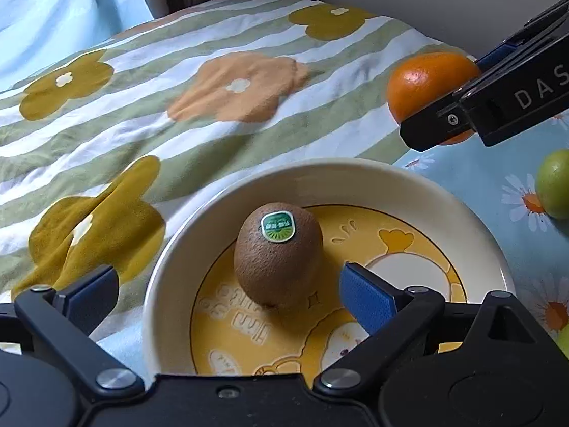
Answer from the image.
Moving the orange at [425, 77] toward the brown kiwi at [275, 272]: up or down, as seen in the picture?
down
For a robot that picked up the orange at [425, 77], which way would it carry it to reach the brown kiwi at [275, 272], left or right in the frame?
left
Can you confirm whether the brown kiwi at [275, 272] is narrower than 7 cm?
yes
